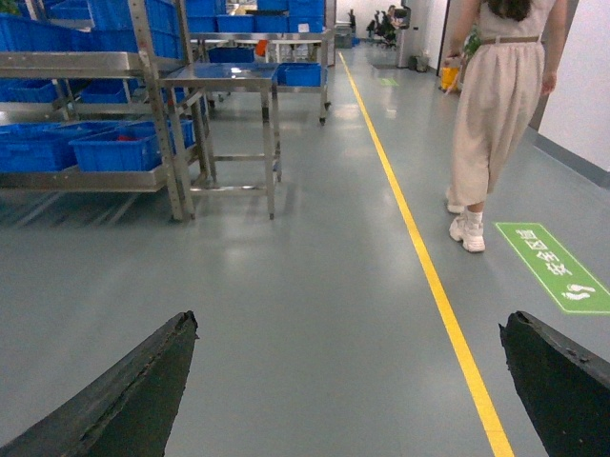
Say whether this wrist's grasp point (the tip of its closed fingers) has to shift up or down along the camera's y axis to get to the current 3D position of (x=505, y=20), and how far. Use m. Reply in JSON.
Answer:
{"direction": "up", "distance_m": 0.877}

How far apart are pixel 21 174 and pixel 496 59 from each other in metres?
2.251

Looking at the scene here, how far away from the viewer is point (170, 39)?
221.2 centimetres

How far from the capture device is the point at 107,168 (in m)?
1.907

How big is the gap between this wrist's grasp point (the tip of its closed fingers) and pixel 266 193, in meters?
2.086

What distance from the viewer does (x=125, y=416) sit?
0.226ft

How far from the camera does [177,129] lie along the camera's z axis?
1964 mm

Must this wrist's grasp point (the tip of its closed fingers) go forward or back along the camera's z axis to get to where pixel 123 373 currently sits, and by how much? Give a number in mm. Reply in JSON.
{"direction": "back", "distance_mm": 27}

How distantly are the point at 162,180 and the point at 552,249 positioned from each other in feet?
6.751

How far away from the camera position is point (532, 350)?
8.9 centimetres

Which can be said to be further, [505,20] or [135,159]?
[135,159]

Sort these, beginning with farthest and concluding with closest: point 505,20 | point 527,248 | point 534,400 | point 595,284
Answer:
point 527,248 > point 595,284 > point 505,20 > point 534,400

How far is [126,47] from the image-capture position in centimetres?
204.2

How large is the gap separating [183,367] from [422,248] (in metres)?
1.974

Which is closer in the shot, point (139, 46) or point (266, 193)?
point (139, 46)

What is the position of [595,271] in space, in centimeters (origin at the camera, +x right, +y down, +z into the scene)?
(133.9, 16.3, 179.7)

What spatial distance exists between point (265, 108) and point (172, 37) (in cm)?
87.6

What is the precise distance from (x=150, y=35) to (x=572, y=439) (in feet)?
6.747

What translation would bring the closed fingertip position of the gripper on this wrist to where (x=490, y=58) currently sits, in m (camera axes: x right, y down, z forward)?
(0.712, -0.744, 1.432)

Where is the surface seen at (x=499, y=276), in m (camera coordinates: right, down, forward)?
(0.869, 0.182, 1.760)

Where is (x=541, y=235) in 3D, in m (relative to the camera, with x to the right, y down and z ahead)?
(1.263, -0.009, 2.090)

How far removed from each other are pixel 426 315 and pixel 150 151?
1.559 metres

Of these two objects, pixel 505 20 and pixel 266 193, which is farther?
pixel 266 193

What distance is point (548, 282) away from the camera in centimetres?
172.8

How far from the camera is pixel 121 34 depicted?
2.023m

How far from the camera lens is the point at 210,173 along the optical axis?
2.695 m

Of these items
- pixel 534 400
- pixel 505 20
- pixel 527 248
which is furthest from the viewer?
pixel 527 248
